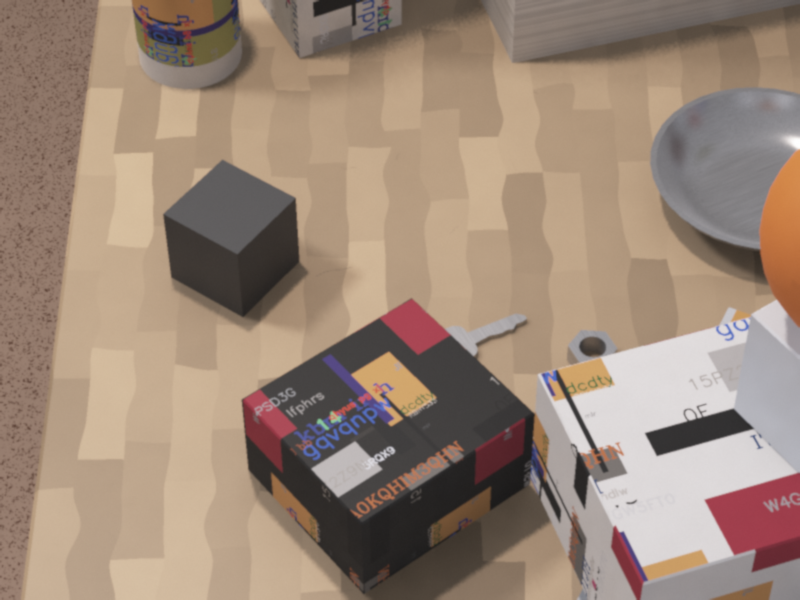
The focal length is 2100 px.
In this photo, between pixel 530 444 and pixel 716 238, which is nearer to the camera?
pixel 530 444

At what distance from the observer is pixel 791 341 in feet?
2.371

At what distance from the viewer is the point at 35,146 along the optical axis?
206.4 cm

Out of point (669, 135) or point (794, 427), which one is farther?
point (669, 135)

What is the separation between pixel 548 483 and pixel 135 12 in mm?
376

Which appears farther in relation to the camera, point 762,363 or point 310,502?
point 310,502

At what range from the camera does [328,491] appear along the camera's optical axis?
84.3 centimetres

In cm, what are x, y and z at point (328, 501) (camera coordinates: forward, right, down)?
(84.8, -2.9, 8.1)

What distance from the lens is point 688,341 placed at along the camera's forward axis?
31.25 inches

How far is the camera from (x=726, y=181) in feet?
3.348

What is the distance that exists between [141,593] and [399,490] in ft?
0.390

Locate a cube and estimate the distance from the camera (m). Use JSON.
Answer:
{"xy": [232, 237], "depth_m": 0.944}

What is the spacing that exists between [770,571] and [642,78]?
39.2 centimetres

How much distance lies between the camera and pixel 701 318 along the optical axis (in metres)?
0.968

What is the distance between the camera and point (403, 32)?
3.607ft

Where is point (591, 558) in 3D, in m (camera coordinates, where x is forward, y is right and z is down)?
(0.776, 0.071, 0.095)

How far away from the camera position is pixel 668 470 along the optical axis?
2.473 ft

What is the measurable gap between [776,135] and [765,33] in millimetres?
84
